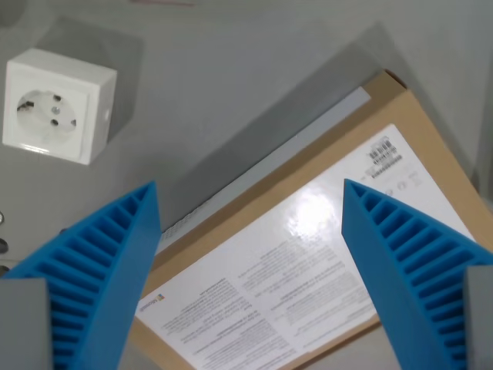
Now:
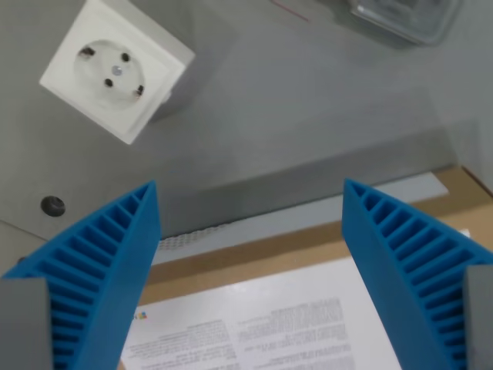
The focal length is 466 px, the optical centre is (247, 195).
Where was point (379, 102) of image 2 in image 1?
[284, 45]
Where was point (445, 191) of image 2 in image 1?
[369, 98]
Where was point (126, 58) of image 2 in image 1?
[58, 98]
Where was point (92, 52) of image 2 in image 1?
[32, 104]
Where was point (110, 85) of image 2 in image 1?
[56, 123]
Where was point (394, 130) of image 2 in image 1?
[309, 63]
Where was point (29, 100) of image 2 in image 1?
[14, 160]
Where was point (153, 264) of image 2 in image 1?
[156, 253]
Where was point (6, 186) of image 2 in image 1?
[29, 234]
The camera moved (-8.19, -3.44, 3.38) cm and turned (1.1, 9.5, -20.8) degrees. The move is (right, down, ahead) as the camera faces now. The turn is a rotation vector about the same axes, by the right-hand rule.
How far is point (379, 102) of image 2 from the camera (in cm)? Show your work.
Same point in image 1: (284, 45)
Lens distortion: small
Corrected for the turn = (284, 45) rotated by (-1.1, -9.5, 20.8) degrees = (257, 65)
Disparity in x = 257 − 379 = -122 px
Pixels from centre = 257 − 247 = 10 px
Depth = (focal length × move right − pixels from centre × move ahead) / disparity = (466 × (-8.19) − 10 × 3.38) / (-122) = (-3816.54 − 33.8) / (-122) = -3850.34 / (-122) = 31.6 cm
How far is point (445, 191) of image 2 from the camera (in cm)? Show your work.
Same point in image 1: (369, 98)
Lens distortion: small
Corrected for the turn = (369, 98) rotated by (-1.1, -9.5, 20.8) degrees = (314, 144)
Disparity in x = 314 − 445 = -131 px
Pixels from centre = 314 − 247 = 67 px
Depth = (focal length × move right − pixels from centre × move ahead) / disparity = (466 × (-8.19) − 67 × 3.38) / (-131) = (-3816.54 − 226.46) / (-131) = -4043 / (-131) = 30.9 cm
